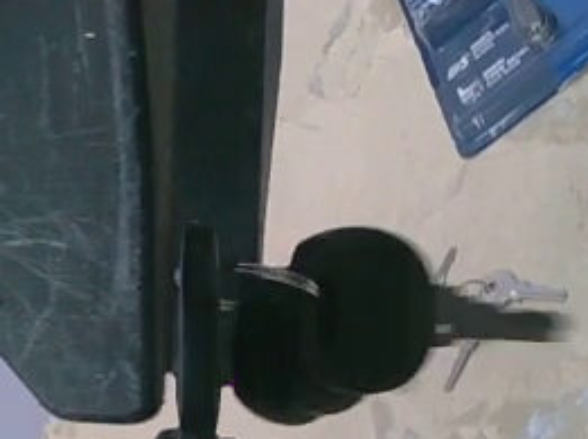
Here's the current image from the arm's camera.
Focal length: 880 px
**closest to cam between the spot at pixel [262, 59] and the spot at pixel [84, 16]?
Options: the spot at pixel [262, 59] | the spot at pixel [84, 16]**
the spot at pixel [84, 16]

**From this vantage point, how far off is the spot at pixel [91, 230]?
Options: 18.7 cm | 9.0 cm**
9.0 cm

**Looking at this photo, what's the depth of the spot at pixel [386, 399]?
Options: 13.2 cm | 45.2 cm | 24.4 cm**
45.2 cm

